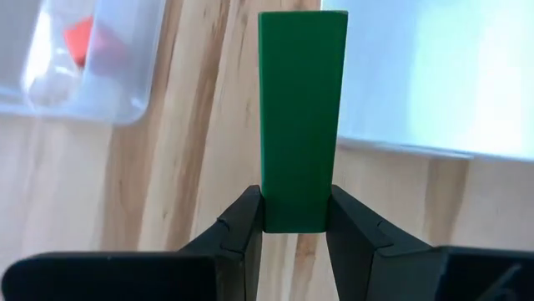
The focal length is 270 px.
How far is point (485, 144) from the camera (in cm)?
20.7
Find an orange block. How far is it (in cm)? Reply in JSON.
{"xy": [77, 34], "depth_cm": 21.4}
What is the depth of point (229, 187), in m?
0.228
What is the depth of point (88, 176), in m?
0.241
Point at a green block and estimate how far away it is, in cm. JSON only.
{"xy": [303, 36], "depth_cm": 7.7}
